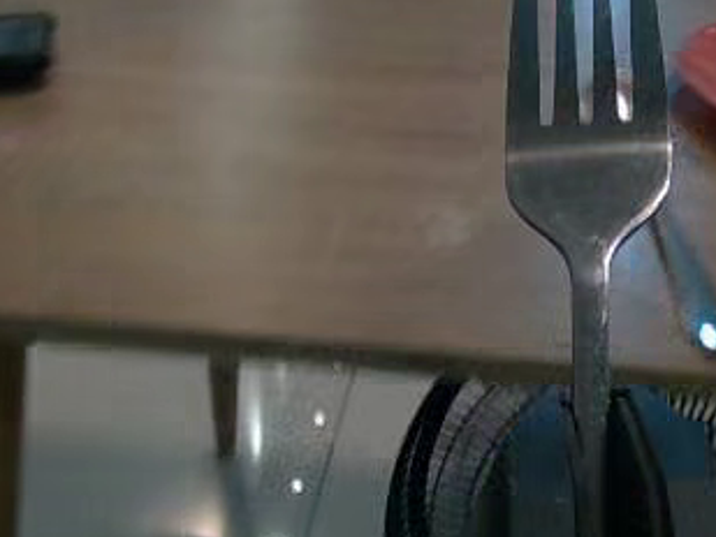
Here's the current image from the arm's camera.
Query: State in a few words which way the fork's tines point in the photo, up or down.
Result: Pointing up
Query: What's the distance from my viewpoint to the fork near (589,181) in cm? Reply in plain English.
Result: The camera is separated from the fork near (589,181) by 12.2 cm.
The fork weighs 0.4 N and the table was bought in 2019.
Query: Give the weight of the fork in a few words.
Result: 0.4 N
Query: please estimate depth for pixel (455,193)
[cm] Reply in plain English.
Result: Pixel (455,193) lies at roughly 36.4 cm from the camera.
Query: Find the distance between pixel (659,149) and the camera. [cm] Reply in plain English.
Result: Pixel (659,149) has a depth from the camera of 12.5 cm.
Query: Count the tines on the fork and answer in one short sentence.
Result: The fork has four tines.
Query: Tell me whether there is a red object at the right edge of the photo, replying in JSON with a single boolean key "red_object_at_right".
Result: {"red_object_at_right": true}
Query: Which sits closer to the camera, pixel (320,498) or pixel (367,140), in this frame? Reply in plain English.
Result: In the depth comparison of pixel (320,498) and pixel (367,140), the closer one is pixel (367,140).
